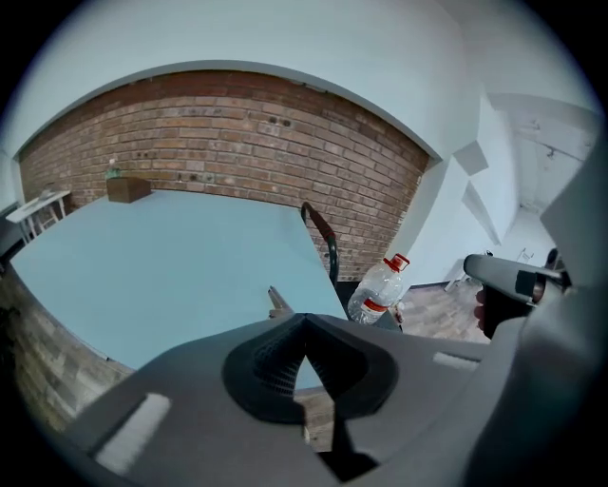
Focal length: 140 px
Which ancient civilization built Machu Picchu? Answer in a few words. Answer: the Inca
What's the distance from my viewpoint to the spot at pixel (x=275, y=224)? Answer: Close to 22.2 inches.
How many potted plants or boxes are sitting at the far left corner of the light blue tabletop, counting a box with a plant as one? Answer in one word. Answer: One
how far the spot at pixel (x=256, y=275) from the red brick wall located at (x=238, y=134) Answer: roughly 27.9 inches
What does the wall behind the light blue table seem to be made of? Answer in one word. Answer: Brick
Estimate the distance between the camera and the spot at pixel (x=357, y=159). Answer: Roughly 29.7 inches.
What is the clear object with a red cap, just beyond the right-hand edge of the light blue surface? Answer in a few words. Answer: a plastic bottle
